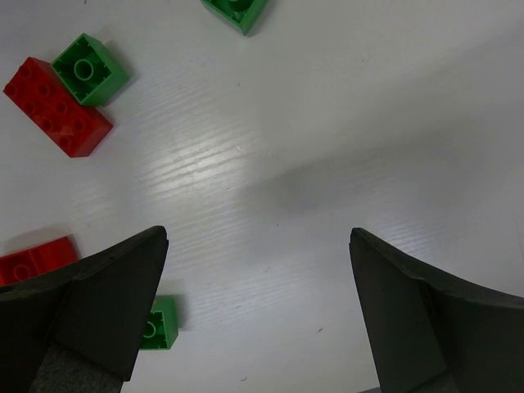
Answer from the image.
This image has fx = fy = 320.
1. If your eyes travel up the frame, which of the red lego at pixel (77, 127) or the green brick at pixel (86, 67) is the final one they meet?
The green brick
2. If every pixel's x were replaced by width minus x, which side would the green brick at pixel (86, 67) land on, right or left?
Right
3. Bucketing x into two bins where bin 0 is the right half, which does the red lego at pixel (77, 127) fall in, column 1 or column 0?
Column 1
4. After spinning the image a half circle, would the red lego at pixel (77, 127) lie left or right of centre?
Right
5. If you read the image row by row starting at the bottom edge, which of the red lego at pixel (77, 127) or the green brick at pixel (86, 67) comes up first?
The red lego
